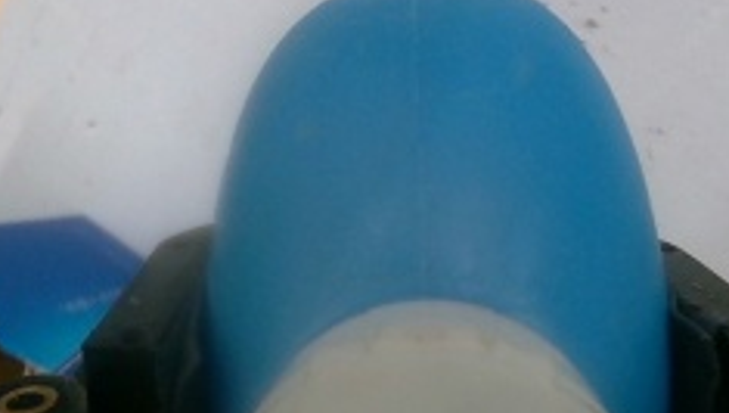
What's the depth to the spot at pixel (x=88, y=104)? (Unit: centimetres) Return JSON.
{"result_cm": 42.9}

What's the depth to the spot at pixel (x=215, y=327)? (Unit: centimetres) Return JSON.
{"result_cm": 8.5}

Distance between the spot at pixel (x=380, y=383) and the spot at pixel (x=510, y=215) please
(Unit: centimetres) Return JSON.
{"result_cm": 2.8}

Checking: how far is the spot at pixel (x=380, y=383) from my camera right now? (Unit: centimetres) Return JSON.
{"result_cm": 6.0}

